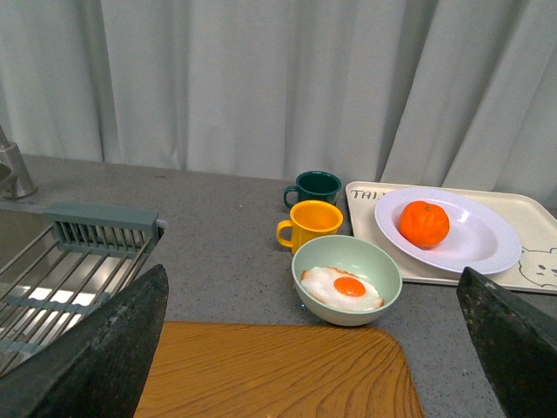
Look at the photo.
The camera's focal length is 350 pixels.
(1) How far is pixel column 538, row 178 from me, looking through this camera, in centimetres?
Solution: 66.4
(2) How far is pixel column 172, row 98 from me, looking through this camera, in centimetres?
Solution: 66.4
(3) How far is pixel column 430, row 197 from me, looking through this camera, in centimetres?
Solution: 65.2
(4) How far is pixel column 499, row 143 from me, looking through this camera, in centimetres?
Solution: 62.2
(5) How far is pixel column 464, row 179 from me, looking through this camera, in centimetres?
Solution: 68.0
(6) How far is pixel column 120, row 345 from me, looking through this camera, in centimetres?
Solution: 7.3
